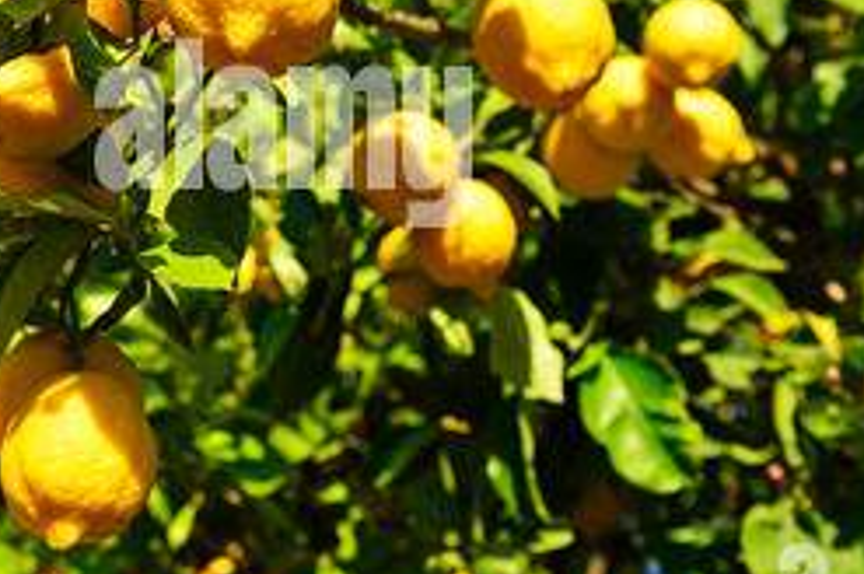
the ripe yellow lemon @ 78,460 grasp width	6.3 centimeters.
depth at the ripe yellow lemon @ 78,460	49.3 centimeters.
